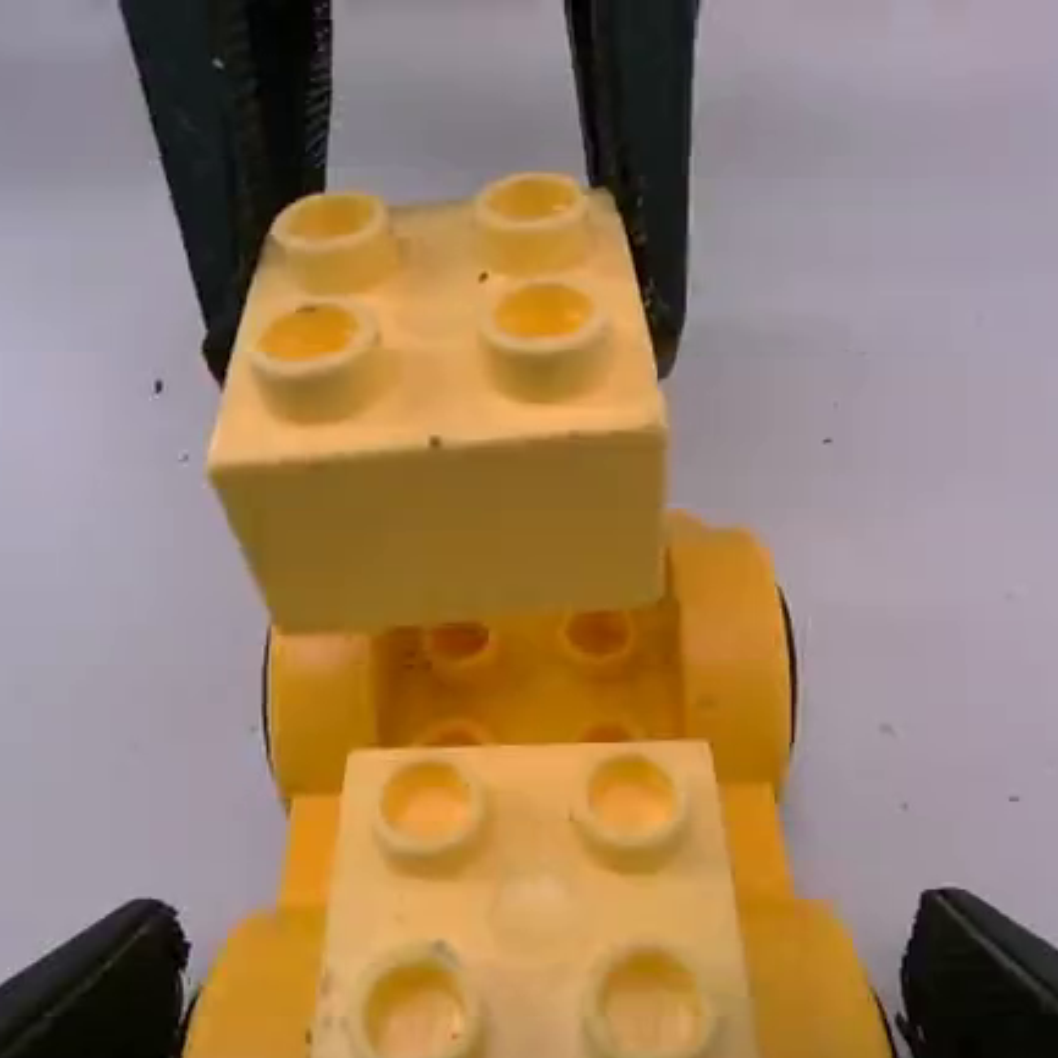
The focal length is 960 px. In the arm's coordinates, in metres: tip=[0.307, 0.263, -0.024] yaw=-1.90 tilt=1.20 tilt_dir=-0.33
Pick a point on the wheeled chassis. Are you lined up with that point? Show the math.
Wheeled chassis: pixel (736, 660)
Where the gripper would land if lowered vertically: (549, 948)
Offset right in the image ~ 0.019 m
Offset up in the image ~ 0.024 m
Image right, in the arm's axes = (cos(yaw), sin(yaw)) = (cos(-1.90), sin(-1.90)) = (-0.323, -0.946)
Image up, in the arm's axes = (-sin(yaw), cos(yaw)) = (0.946, -0.323)
Move = offset right * image right + offset up * image up = 0.019 * (-0.323, -0.946) + 0.024 * (0.946, -0.323) = (0.017, -0.026) m
New position = tip + move = (0.307, 0.263) + (0.017, -0.026) = (0.324, 0.237) m
Length of the move = sqrt(0.017**2 + (-0.026)**2) = 0.031 m
Lined up (within 0.02 m)? 0.031 >= 0.02, so no
